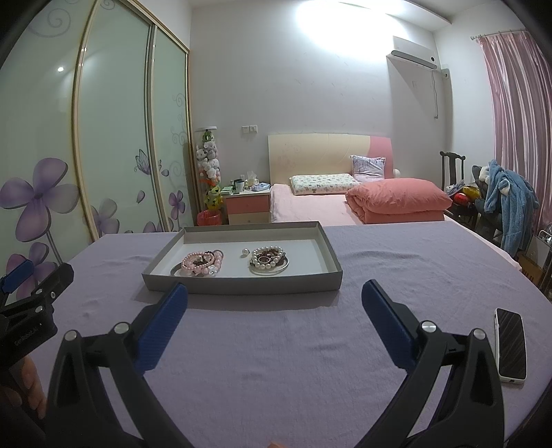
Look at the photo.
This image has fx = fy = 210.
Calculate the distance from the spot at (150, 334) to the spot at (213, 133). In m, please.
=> They're about 2.45 metres apart.
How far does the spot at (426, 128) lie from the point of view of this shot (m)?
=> I'd say 2.09 metres.
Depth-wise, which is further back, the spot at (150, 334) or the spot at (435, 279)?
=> The spot at (435, 279), it's more distant.
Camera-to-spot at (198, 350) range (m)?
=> 0.21 metres from the camera.
